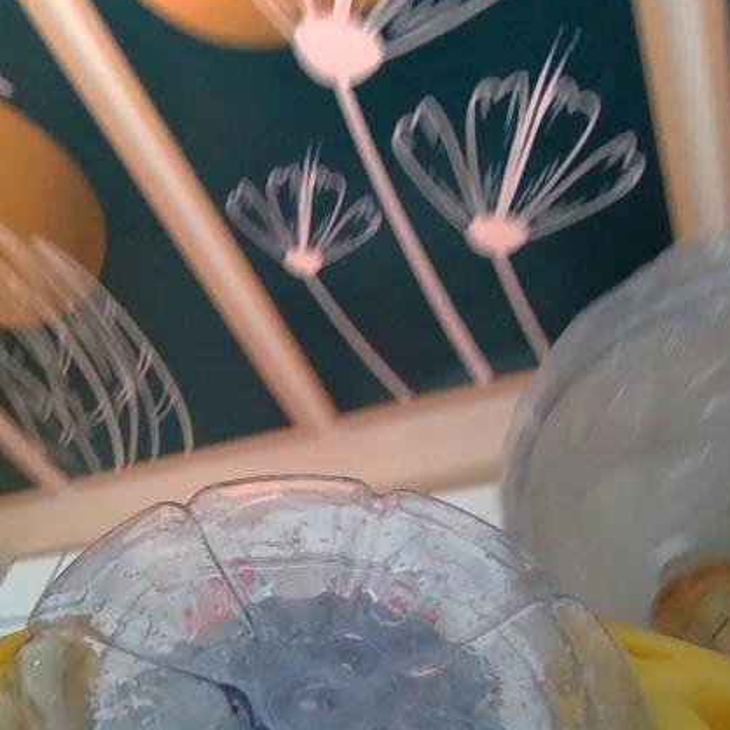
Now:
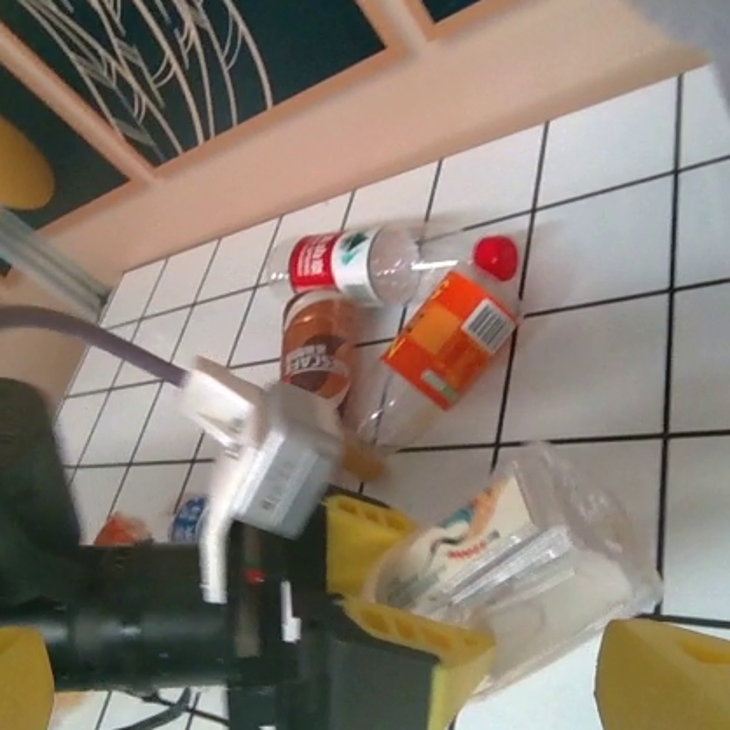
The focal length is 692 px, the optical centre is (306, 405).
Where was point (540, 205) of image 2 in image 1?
hidden
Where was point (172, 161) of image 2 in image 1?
[85, 477]
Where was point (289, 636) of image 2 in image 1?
out of view
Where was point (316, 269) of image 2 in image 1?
hidden
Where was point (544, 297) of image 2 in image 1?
hidden
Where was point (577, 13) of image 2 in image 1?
[447, 427]
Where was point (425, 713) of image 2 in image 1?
out of view
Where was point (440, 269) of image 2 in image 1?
hidden
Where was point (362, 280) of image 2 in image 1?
hidden
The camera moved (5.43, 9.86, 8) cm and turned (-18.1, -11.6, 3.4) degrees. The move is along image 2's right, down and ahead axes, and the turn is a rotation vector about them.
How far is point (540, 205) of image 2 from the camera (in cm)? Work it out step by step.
In image 1: hidden, so can't triangulate
Depth ≈ 52.3 cm
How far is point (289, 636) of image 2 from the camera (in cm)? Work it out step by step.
In image 1: out of view, so can't triangulate
Depth ≈ 24.0 cm
